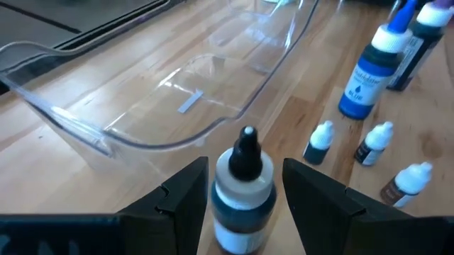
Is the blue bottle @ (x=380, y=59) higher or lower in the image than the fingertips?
Higher
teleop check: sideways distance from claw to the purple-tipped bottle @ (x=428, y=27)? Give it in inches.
8.0 inches right
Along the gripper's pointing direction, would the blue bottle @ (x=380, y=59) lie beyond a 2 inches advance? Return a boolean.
True
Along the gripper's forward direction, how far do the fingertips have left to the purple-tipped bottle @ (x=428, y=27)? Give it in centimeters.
17.1 centimeters
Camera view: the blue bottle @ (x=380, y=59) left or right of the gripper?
Right
